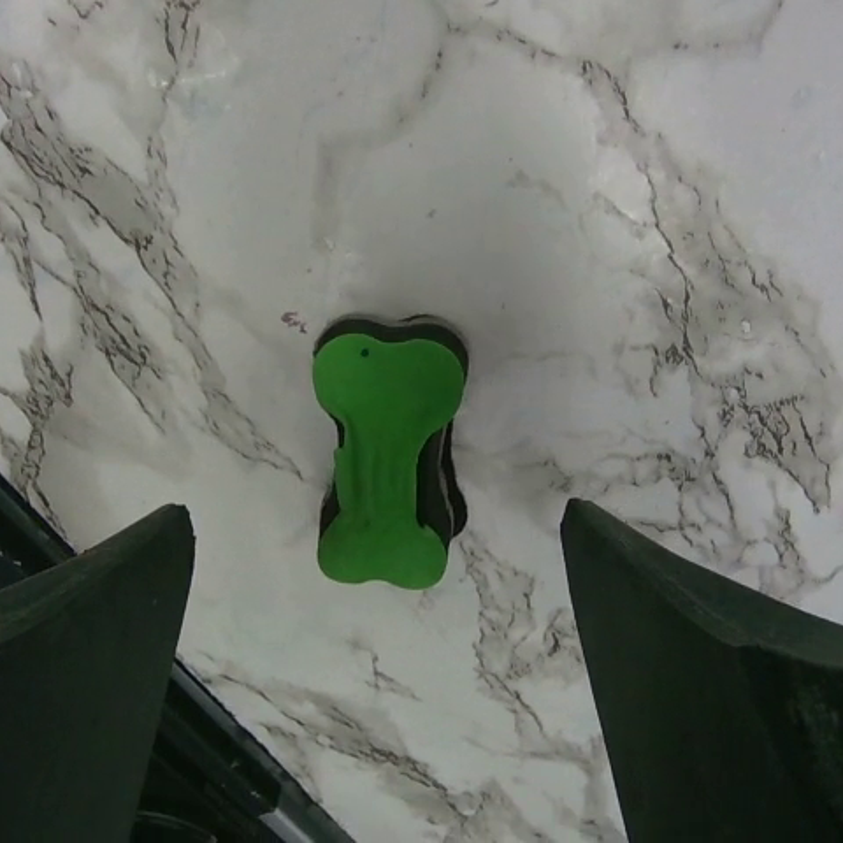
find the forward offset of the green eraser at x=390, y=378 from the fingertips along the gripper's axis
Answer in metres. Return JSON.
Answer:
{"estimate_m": 0.033}
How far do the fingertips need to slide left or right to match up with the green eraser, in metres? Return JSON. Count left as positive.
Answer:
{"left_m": -0.003}
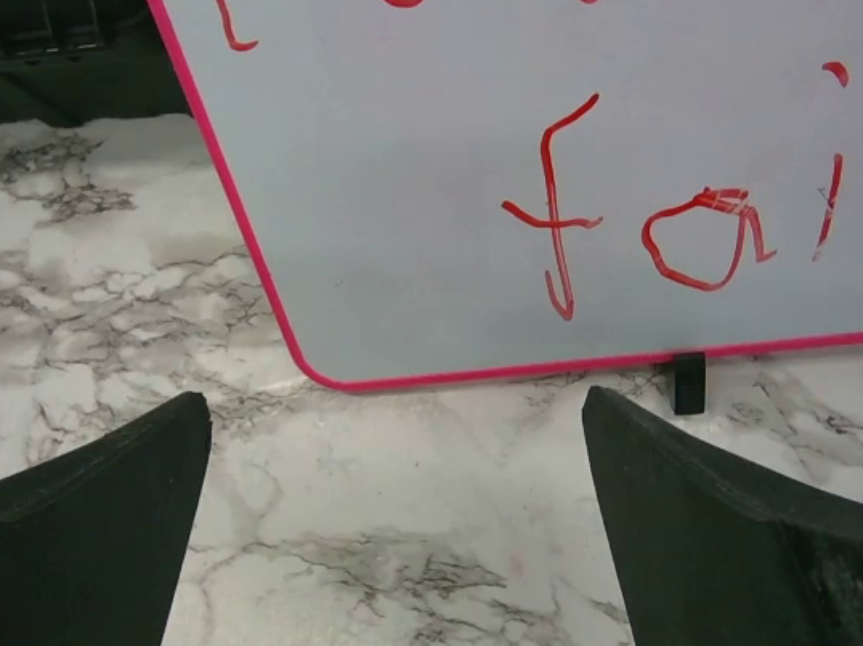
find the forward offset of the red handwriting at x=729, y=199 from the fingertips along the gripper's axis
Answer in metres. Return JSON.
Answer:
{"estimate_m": 0.110}
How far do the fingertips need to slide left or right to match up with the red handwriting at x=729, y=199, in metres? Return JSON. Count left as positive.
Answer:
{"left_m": -0.125}
